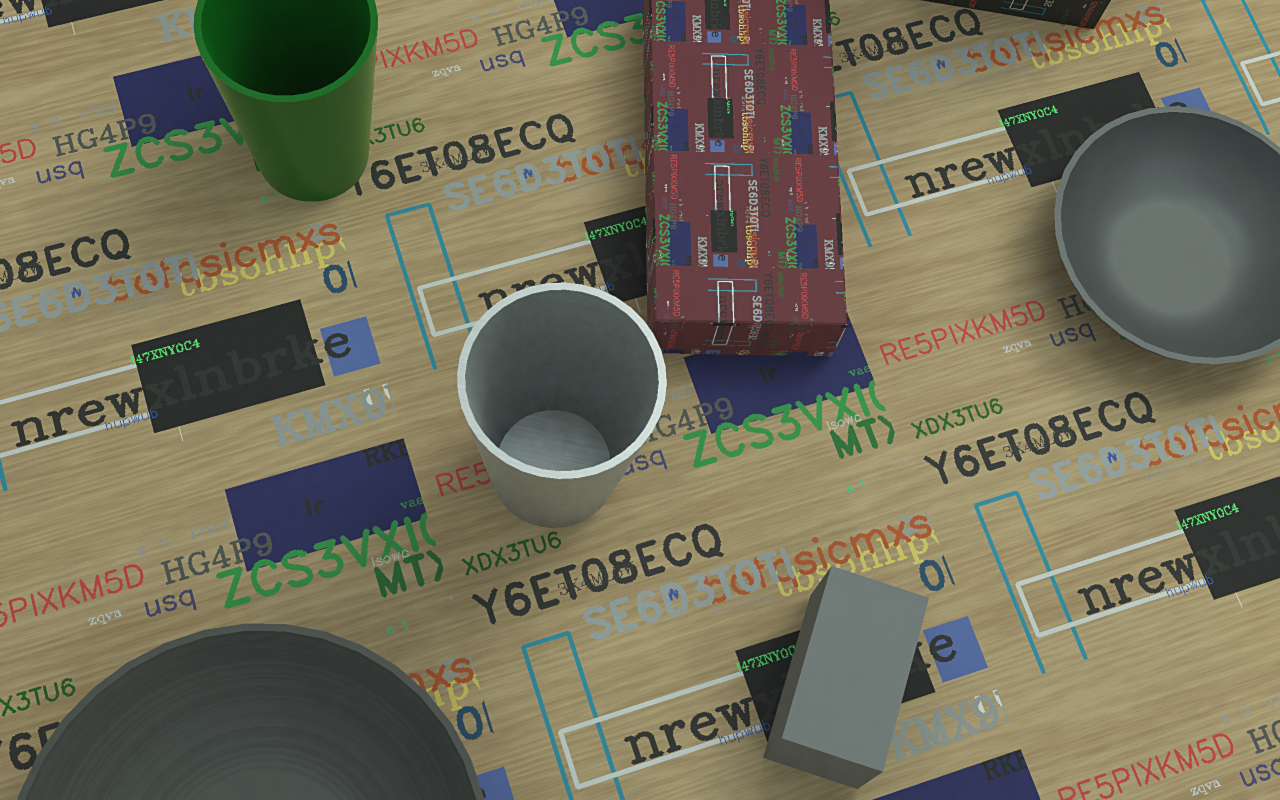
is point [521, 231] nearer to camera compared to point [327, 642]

no

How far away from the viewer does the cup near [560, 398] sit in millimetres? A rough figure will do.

787 millimetres

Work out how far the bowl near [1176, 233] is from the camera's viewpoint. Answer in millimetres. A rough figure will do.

852 millimetres

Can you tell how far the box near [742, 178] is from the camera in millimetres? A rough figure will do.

804 millimetres

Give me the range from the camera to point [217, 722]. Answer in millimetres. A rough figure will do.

732 millimetres

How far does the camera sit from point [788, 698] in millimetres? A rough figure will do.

732 millimetres

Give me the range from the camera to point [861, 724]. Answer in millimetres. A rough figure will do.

711 millimetres

